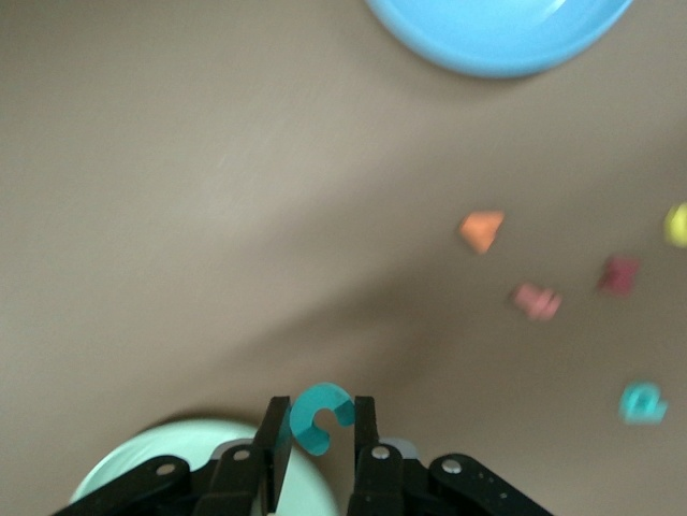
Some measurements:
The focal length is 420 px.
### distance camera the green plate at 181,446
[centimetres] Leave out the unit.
31.1

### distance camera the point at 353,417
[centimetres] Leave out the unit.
15.4

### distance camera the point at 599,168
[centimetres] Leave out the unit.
29.5

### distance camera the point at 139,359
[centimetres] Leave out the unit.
30.5

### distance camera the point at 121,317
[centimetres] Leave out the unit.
29.9

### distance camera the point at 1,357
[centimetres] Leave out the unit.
30.0

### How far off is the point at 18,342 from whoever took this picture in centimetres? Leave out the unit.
29.8

